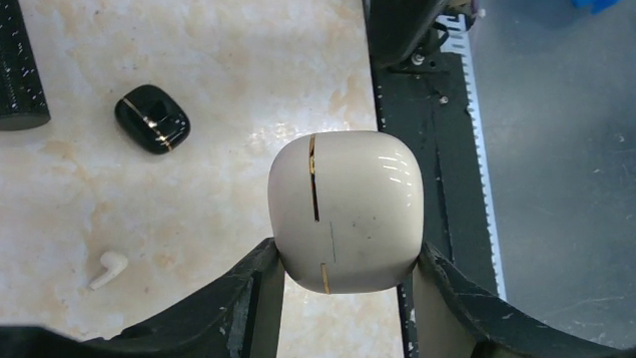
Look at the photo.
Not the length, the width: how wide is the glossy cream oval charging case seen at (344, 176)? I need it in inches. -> 1.7 inches
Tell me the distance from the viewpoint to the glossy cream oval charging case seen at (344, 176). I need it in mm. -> 113 millimetres
